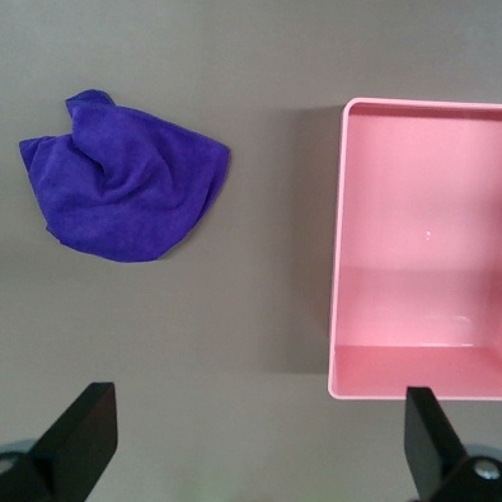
What's the cloth's width?
A: 67.8 inches
B: 33.9 inches
C: 8.5 inches
D: 17.0 inches
Answer: C
How far apart, point to point, are the cloth at (126, 183) and the pink bin at (456, 205)?
A: 7.8 inches
B: 14.9 inches
Answer: B
